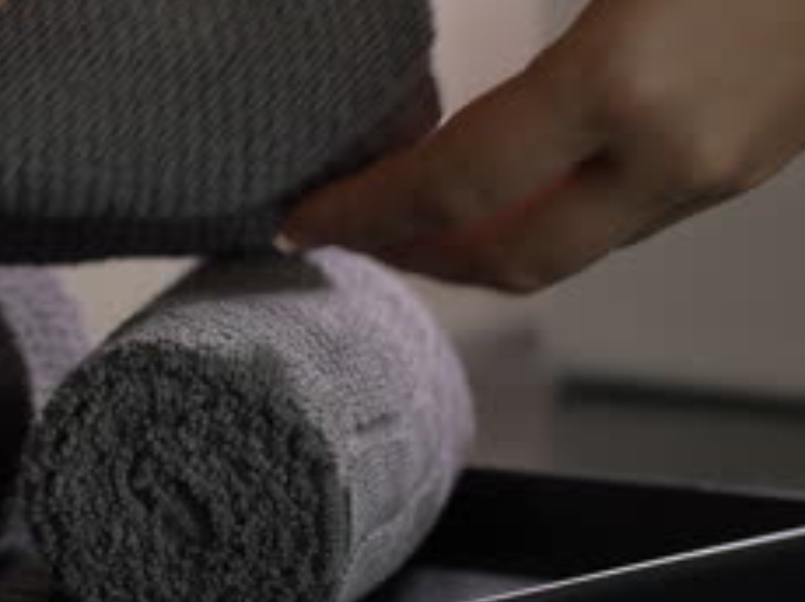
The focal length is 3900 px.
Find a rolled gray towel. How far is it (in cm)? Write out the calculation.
Location: (250, 453)
Endpoints: (57, 572), (442, 334)
Size in the image = sqrt((442 - 57)^2 + (572 - 334)^2) = 453 px
Actual size ≈ 9.5 cm
Depth = focal length * actual size / size in the image = 3900 * 9.5 / 453 = 81.8 cm
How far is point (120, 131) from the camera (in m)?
0.861
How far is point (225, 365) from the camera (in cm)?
80.7
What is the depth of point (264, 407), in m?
0.806
